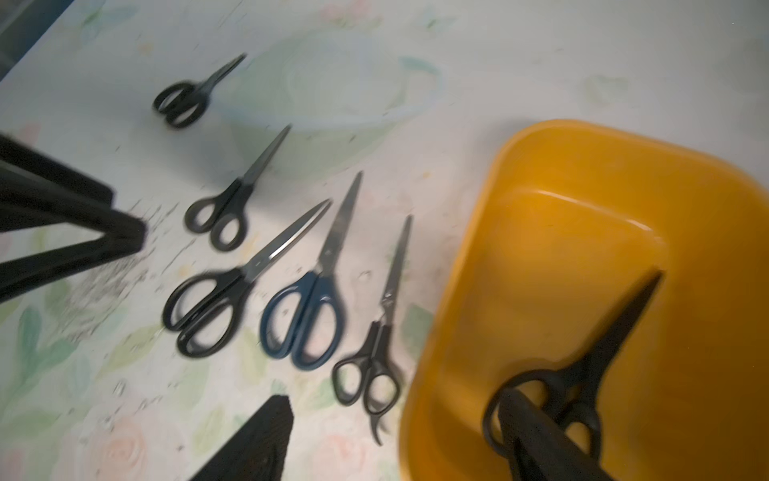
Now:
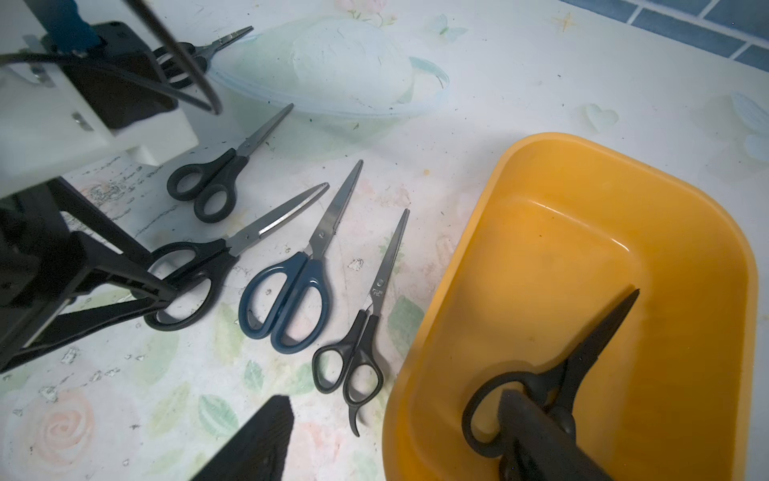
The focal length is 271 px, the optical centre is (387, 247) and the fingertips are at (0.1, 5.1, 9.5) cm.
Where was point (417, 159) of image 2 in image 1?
[415, 162]
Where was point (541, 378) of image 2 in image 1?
[561, 374]
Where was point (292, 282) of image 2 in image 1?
[305, 301]
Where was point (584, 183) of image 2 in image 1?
[589, 167]
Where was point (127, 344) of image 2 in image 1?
[165, 374]
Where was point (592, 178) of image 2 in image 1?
[597, 162]
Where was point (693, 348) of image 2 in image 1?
[722, 331]
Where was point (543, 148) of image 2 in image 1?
[542, 138]
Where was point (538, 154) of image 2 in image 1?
[538, 144]
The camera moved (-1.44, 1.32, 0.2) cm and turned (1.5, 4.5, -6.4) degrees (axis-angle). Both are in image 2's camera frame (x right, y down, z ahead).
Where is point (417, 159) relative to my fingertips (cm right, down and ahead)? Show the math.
Match in image 1: (415, 162)
Lens distortion: small
With the camera's turn undone = (415, 162) rotated by (-1.5, -4.5, 6.4) degrees = (402, 173)
Shift in x = 402 - 417 = -15 px
Pixels from centre = 402 - 387 = 15 px
Depth = (focal length * move right - pixels from centre * move ahead) / shift = (271 * (-1.44) - 15 * 0.2) / (-15) = (-390.24 - 3) / (-15) = -393.24 / (-15) = 26.2 cm
Right of the camera ~ 2.9 cm
Down from the camera ~ -8.0 cm
From the fingertips = (right, down, depth) - fingertips = (2.9, -8.0, 26.2) - (0.1, 5.1, 9.5) = (2.8, -13.1, 16.7) cm
Is that point where the fingertips would close? no
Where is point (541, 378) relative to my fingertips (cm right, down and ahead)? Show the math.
Match in image 1: (561, 374)
Lens distortion: small
With the camera's turn undone = (561, 374) rotated by (-1.5, -4.5, 6.4) degrees = (520, 394)
Shift in x = 520 - 541 = -21 px
Pixels from centre = 520 - 387 = 133 px
Depth = (focal length * move right - pixels from centre * move ahead) / shift = (271 * (-1.44) - 133 * 0.2) / (-21) = (-390.24 - 26.6) / (-21) = -416.84 / (-21) = 19.8 cm
Right of the camera ~ 11.3 cm
Down from the camera ~ 8.9 cm
From the fingertips = (right, down, depth) - fingertips = (11.3, 8.9, 19.8) - (0.1, 5.1, 9.5) = (11.2, 3.8, 10.3) cm
Is that point where the fingertips would close? no
